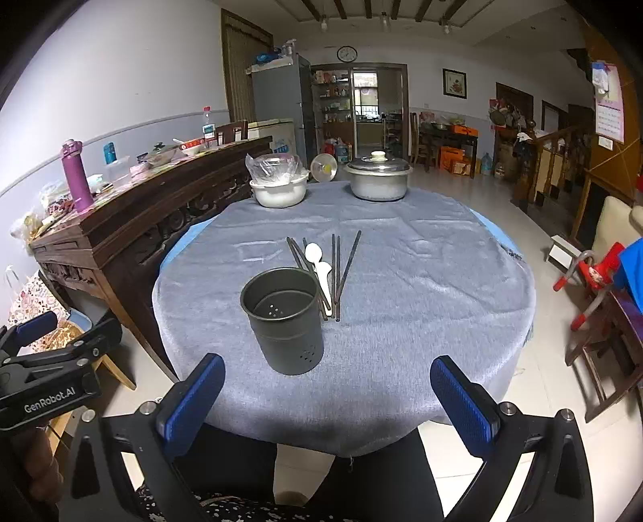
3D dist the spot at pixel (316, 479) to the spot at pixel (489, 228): 36.0 inches
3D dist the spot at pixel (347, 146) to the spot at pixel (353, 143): 9.9 inches
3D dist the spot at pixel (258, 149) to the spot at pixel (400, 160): 25.2 inches
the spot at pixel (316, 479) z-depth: 24.1 inches
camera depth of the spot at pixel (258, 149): 37.8 inches
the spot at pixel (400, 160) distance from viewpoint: 26.8 inches
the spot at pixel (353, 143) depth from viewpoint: 166.2 inches
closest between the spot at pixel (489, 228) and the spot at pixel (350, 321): The spot at pixel (350, 321)
